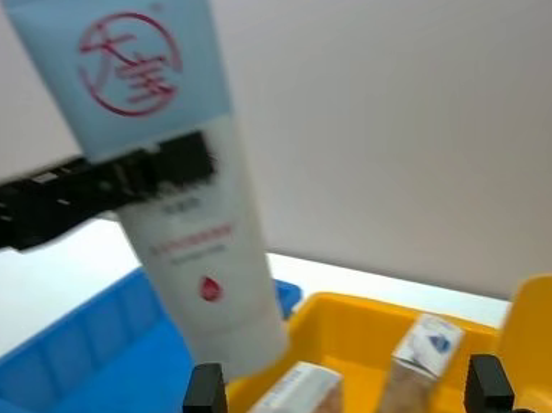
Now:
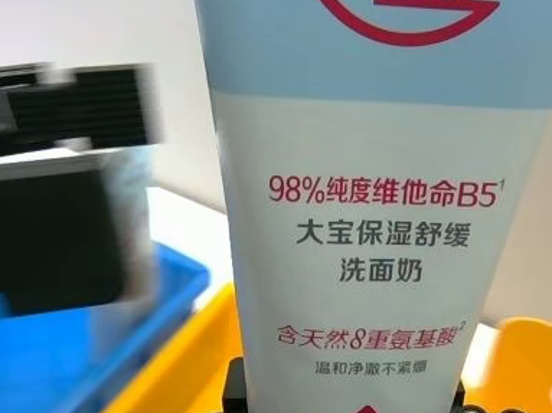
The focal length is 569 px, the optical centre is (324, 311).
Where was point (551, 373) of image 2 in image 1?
out of view
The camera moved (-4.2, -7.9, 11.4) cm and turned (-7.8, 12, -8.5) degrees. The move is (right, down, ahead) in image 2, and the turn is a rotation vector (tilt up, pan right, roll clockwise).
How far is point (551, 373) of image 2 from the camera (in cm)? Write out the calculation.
In image 1: out of view, so can't triangulate
Depth by eye ~ 38.2 cm
